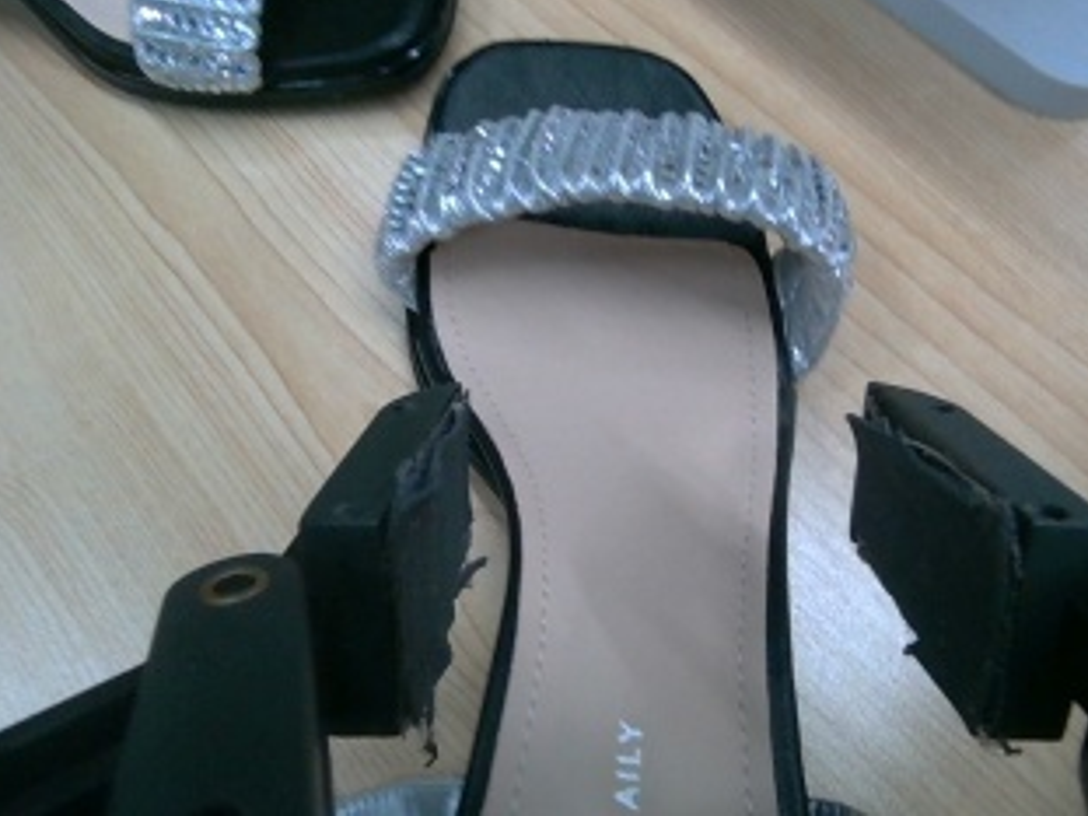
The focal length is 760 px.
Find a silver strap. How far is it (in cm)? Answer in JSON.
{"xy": [180, 36], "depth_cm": 18.5}
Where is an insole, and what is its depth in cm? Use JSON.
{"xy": [606, 330], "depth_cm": 17.0}
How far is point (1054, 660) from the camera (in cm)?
7.1
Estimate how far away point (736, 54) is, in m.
0.22
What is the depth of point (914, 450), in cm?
8.6
